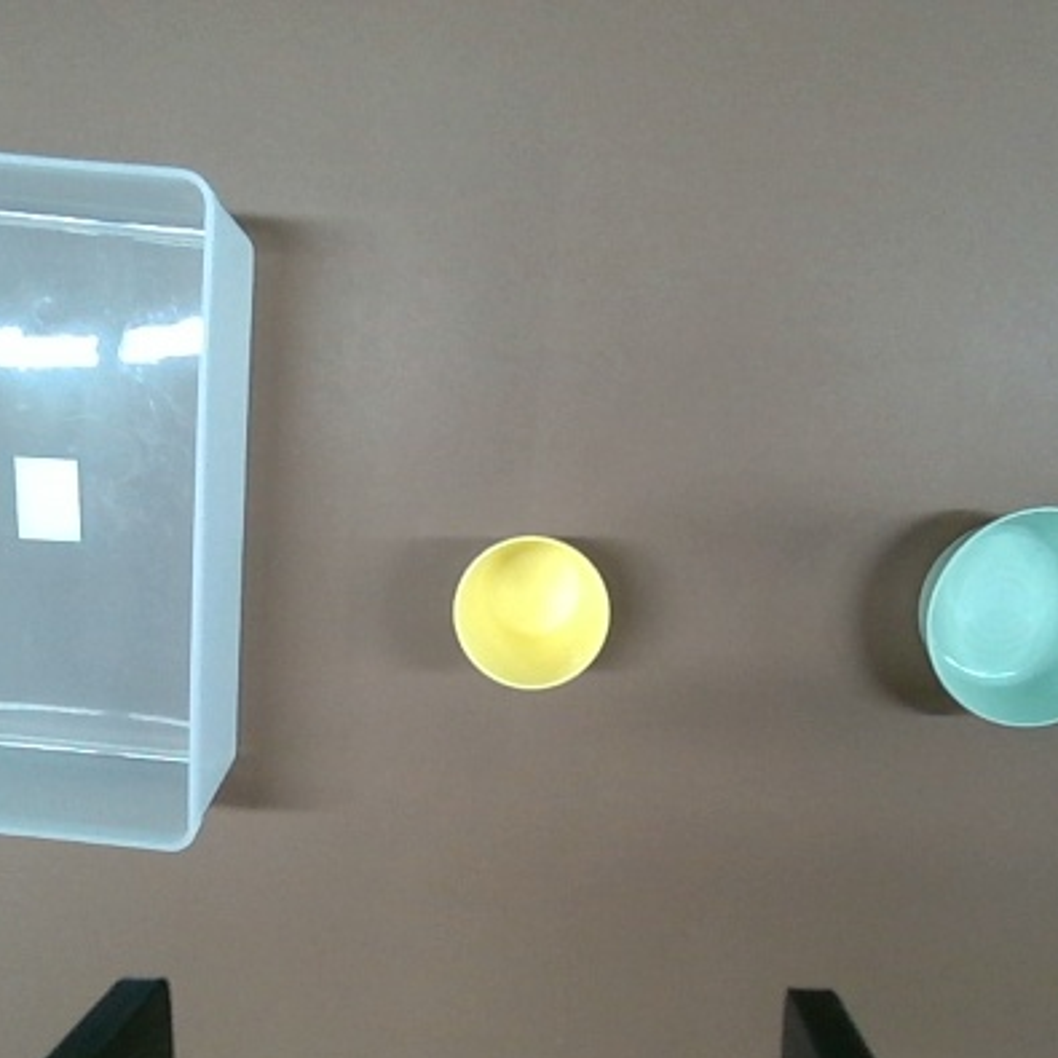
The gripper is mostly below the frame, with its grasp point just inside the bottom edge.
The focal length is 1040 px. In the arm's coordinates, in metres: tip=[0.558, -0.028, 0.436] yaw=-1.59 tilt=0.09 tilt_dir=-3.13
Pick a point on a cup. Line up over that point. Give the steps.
Cup: pixel (531, 612)
Spot straight below the gripper: (523, 624)
Offset right in the image ≈ 0.005 m
Offset up in the image ≈ 0.007 m
Image right, in the arm's axes = (cos(yaw), sin(yaw)) = (cos(-1.59), sin(-1.59)) = (-0.019, -1.000)
Image up, in the arm's axes = (-sin(yaw), cos(yaw)) = (1.000, -0.019)
Move = offset right × image right + offset up × image up = 0.005 × (-0.019, -1.000) + 0.007 × (1.000, -0.019) = (0.007, -0.005) m
New position = tip + move = (0.558, -0.028) + (0.007, -0.005) = (0.565, -0.033) m
Length of the move = √(0.007² + (-0.005)²) = 0.009 m
Already lined up (within 0.02 m)? 0.009 < 0.02, so yes
